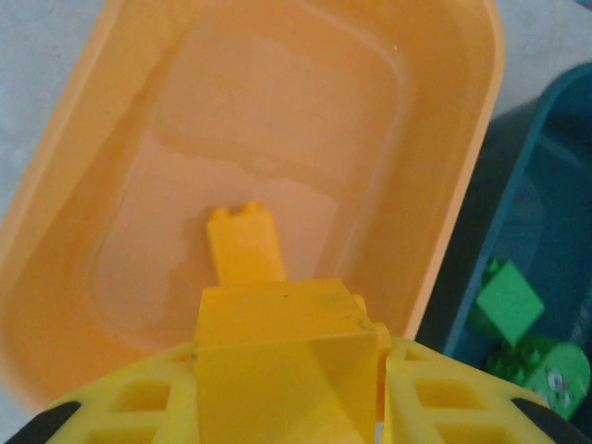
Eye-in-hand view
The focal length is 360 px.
**Question:** Is the separation between the yellow brick at column 277, row 323 and the camera under 5 centimetres? (yes/no)
**Answer:** no

**Question:** Is the separation between pixel column 71, row 236 and the camera under 32 centimetres? (yes/no)
**Answer:** yes

**Question:** Is the separation between pixel column 495, row 298 and the camera under 9 centimetres? (yes/no)
**Answer:** no

**Question:** Is the separation between pixel column 552, row 132 and the camera under 40 centimetres? (yes/no)
**Answer:** yes

**Question:** Is the separation between pixel column 368, row 115 and the camera under 50 centimetres? (yes/no)
**Answer:** yes

